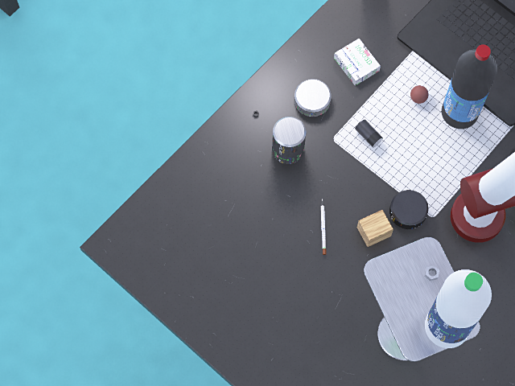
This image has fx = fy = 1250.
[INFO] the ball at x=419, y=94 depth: 2.90 m
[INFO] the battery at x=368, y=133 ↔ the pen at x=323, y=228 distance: 0.25 m
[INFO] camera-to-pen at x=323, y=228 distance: 2.81 m
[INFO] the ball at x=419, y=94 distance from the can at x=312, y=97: 0.25 m
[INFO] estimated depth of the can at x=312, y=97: 2.90 m
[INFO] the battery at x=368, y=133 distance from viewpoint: 2.87 m
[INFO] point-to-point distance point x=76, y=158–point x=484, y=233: 1.44 m
